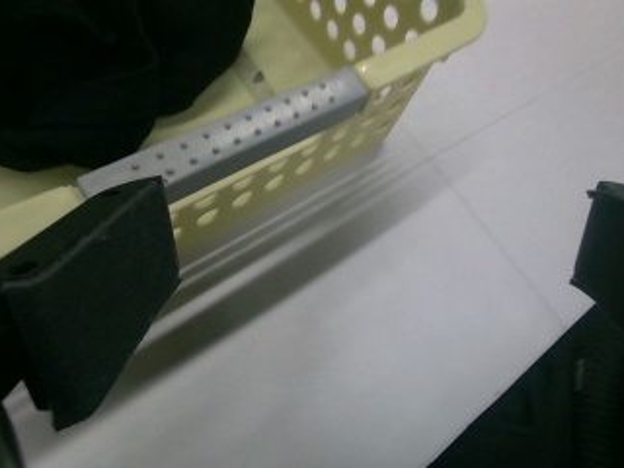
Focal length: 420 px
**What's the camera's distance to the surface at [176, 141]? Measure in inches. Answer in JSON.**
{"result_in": 4.0}

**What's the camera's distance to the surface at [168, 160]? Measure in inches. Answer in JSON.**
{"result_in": 4.0}

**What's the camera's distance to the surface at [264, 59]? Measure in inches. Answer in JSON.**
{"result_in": 8.8}

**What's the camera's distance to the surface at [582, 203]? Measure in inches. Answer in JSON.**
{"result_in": 8.7}

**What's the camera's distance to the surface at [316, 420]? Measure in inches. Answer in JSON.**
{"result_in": 6.3}

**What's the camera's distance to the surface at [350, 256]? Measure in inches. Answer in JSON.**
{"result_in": 7.4}

